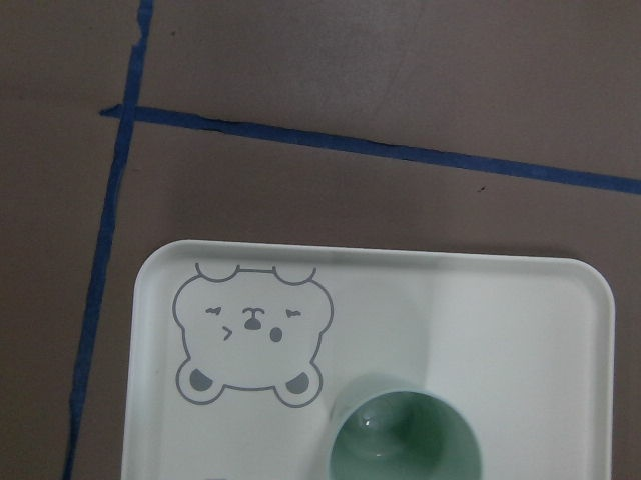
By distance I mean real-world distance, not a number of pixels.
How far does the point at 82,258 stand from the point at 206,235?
0.080 metres

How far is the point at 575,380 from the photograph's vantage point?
12.03 inches

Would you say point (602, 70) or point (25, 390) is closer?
point (25, 390)

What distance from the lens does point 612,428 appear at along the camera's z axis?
30.6 cm

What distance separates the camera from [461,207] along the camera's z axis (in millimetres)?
311

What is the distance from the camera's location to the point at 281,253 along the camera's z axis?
0.300 m

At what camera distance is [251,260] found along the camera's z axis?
300 millimetres

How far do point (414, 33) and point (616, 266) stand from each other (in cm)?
21.0

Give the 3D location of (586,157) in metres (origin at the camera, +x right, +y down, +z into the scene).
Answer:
(0.181, -0.056, 0.317)

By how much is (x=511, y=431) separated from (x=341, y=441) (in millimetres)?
112

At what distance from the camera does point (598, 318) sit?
0.306m

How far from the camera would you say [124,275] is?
29.7 cm

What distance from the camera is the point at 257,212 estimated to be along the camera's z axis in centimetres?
30.4

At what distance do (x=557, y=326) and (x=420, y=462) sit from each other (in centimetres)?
12.7

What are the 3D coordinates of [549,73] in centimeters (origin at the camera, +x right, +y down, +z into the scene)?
(15.7, -11.4, 31.9)

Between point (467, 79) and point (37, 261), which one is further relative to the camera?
point (467, 79)

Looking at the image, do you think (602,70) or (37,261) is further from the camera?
(602,70)

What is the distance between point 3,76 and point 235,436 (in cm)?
27.8

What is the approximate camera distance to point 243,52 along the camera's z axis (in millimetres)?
310

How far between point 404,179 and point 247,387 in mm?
170

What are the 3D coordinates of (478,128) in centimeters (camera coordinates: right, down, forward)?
(10.6, -7.5, 31.5)
